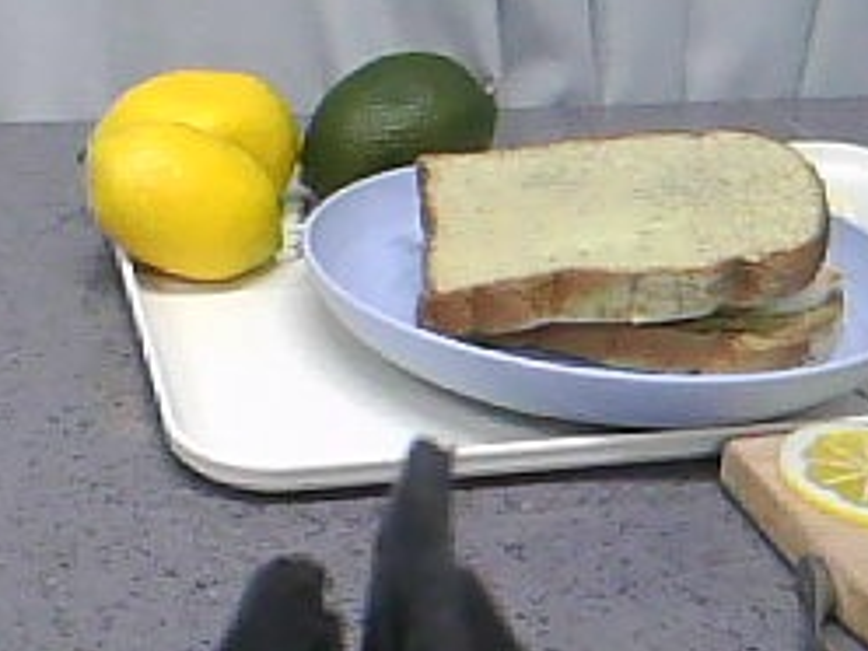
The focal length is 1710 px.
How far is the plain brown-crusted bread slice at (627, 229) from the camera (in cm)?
58.3
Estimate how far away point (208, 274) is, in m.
0.651
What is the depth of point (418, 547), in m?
0.119
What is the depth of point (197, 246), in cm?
63.7
